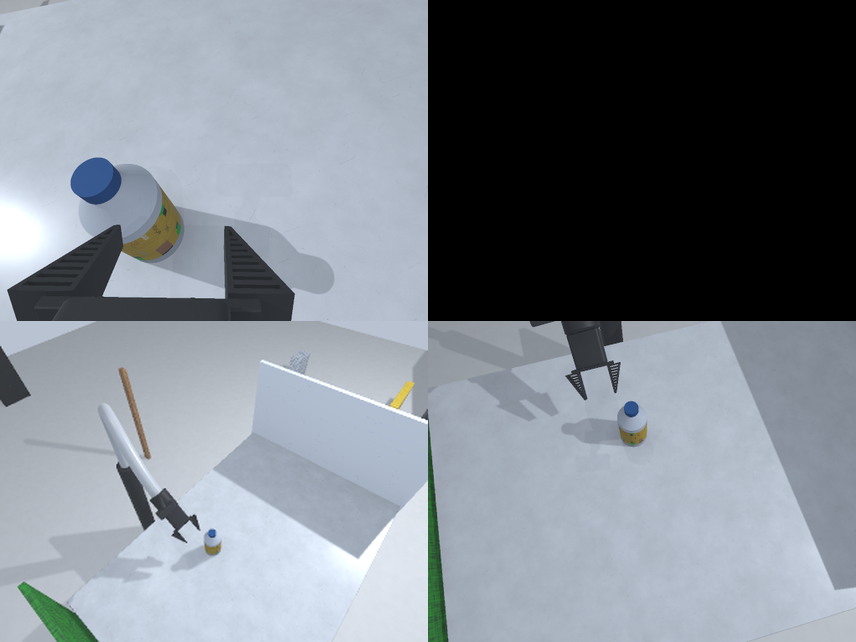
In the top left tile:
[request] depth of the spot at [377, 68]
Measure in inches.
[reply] 14.6 in from the camera.
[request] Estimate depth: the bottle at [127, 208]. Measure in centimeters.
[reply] Close to 20.2 cm.
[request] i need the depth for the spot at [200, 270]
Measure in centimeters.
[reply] The camera is 27.5 cm from the spot at [200, 270].
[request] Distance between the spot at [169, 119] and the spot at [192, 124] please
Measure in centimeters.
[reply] Just about 3.5 cm.
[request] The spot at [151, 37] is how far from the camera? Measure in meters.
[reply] Approximately 0.475 m.
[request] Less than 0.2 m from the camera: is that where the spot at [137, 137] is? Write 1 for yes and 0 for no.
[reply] 0
